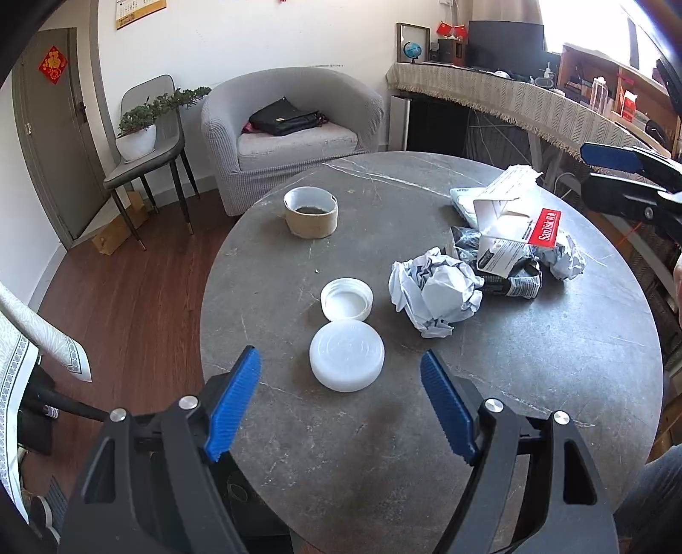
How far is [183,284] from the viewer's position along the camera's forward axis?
2.954 feet

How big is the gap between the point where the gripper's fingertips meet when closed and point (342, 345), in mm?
3

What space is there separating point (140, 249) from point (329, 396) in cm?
143.5

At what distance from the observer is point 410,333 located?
15.0 centimetres

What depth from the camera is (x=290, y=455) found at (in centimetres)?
10.4

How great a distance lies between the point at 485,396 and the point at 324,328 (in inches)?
3.89

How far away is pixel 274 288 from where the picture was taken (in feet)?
0.579

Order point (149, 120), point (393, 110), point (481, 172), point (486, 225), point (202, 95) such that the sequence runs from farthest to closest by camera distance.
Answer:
point (393, 110), point (202, 95), point (149, 120), point (481, 172), point (486, 225)

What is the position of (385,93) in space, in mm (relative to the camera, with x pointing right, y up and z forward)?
(294, 1198, 1333)

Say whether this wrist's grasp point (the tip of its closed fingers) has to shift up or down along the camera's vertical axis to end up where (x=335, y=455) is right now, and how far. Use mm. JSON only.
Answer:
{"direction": "down", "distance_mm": 47}

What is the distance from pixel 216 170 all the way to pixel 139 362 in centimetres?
74.5

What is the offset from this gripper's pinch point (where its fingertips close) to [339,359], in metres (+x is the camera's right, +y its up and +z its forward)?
(0.001, -0.004, -0.003)

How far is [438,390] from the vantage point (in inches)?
3.55

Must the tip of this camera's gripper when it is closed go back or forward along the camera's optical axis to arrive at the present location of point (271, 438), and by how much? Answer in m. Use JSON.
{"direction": "back", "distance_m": 0.022}

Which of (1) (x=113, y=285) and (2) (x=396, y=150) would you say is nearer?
(1) (x=113, y=285)

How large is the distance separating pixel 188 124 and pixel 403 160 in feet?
4.548

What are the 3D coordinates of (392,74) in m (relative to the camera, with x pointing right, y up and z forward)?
(0.335, 1.293, 1.223)

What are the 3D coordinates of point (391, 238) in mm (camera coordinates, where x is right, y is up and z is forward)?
(43, 36, 210)

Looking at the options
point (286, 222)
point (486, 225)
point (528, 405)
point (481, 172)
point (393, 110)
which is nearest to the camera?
point (528, 405)

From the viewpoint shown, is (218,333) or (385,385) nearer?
(385,385)

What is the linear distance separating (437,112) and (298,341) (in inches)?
63.69

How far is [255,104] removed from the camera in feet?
3.490

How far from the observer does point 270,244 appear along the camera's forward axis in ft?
0.688

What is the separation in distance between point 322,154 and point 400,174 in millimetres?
744

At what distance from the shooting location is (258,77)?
0.993m

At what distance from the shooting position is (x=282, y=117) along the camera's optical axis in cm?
99.6

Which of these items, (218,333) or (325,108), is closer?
(218,333)
